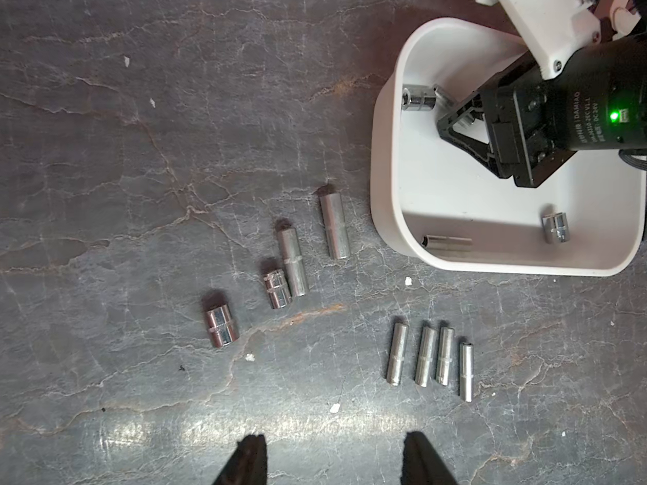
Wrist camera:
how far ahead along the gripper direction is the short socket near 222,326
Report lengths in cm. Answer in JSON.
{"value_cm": 12.6}

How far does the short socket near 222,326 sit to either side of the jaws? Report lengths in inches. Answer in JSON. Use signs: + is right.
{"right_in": -3.0}

